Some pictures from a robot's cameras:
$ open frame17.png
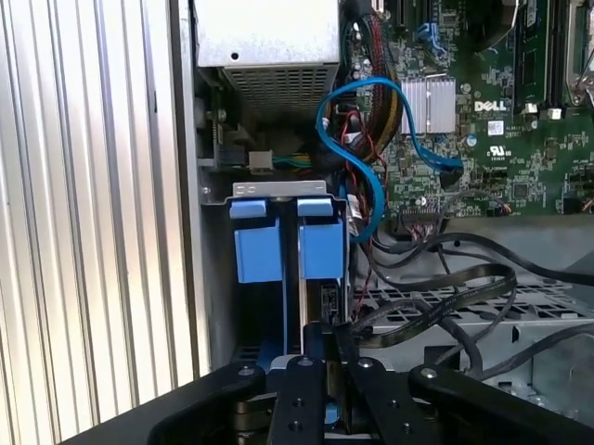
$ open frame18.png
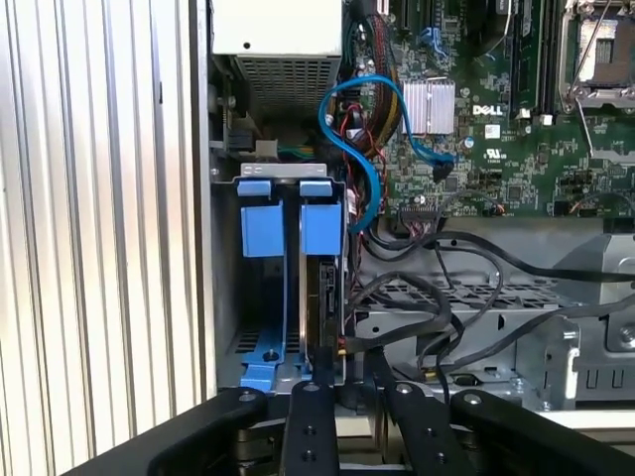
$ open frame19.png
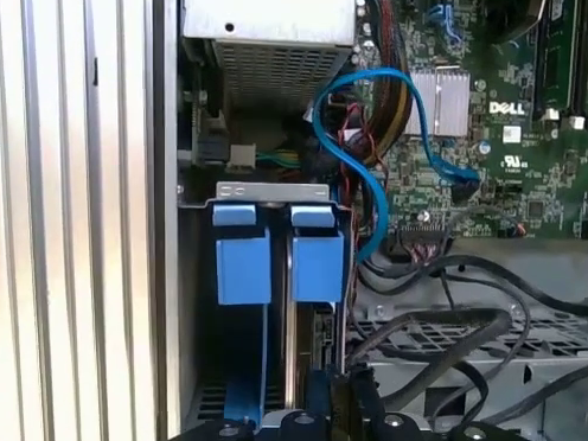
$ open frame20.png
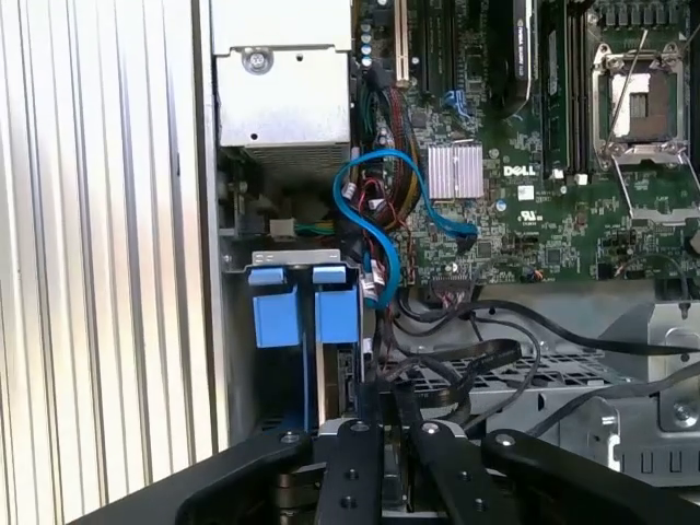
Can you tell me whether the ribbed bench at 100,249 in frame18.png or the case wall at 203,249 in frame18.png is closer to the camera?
The case wall
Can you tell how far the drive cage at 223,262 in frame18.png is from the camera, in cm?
23.5 cm
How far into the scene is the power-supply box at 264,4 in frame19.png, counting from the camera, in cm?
17.1 cm
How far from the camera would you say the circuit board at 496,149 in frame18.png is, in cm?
34.1 cm
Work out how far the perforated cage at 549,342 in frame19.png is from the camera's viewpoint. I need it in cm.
29.3 cm
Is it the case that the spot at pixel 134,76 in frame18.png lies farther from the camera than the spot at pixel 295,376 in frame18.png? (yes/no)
Yes
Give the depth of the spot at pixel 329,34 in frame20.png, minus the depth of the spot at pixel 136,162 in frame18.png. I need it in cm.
-14.4 cm
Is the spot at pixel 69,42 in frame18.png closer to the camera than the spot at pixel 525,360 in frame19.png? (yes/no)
No
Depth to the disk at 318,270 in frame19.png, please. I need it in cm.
18.7 cm
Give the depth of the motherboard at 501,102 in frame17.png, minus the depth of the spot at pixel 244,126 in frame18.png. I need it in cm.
6.8 cm
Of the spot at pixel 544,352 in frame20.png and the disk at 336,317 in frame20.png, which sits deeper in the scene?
The spot at pixel 544,352 in frame20.png
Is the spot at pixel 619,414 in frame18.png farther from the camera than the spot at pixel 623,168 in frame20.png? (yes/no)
No
